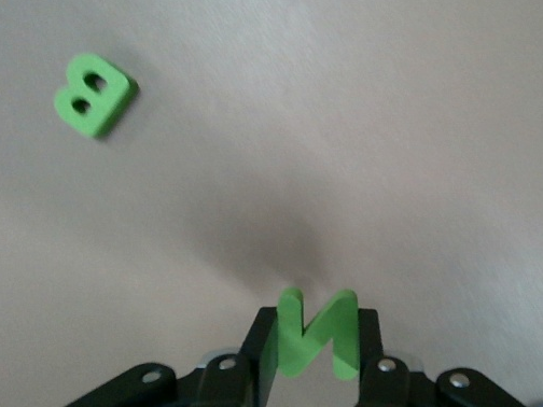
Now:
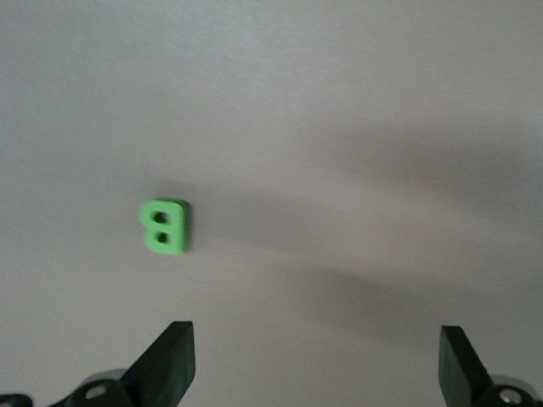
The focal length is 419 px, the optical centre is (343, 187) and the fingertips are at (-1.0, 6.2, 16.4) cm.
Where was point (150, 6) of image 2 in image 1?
out of view
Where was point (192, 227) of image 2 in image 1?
[125, 116]
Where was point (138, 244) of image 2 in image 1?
[43, 96]
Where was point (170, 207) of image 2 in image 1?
[116, 78]
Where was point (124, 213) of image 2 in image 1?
[50, 51]
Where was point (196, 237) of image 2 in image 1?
[122, 129]
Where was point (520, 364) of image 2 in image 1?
out of view
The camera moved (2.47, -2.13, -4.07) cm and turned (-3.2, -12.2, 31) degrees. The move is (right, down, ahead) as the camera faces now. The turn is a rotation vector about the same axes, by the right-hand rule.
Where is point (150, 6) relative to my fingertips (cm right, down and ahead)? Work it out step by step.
In image 1: out of view, so can't triangulate
Depth by eye ≈ 22.1 cm
Right of the camera = (x - centre x) · depth / focal length = (150 - 343) · 22.1 / 419 = -10.2 cm
Down from the camera = (y - centre y) · depth / focal length = (6 - 187) · 22.1 / 419 = -9.5 cm
Offset = (right, down, depth) - fingertips = (-10.2, -9.5, 22.1) - (-1.0, 6.2, 16.4) = (-9.2, -15.7, 5.7) cm
Between the fingers? no
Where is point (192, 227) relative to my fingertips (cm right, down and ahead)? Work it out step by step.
In image 1: (125, 116)
Lens distortion: small
Corrected for the turn = (125, 116) rotated by (3.2, 12.2, -31) degrees = (214, 190)
Shift in y = 190 - 227 = -37 px
Pixels from centre = 190 - 187 = 3 px
Depth = (focal length · move down - pixels from centre · move ahead) / shift = (419 · (-2.13) - 3 · (-4.07)) / (-37) = (-892.47 - (-12.21)) / (-37) = -880.26 / (-37) = 23.8 cm
Right of the camera = (x - centre x) · depth / focal length = (192 - 343) · 23.8 / 419 = -8.6 cm
Down from the camera = (y - centre y) · depth / focal length = (227 - 187) · 23.8 / 419 = 2.3 cm
Offset = (right, down, depth) - fingertips = (-8.6, 2.3, 23.8) - (-1.0, 6.2, 16.4) = (-7.6, -3.9, 7.4) cm
Between the fingers? no
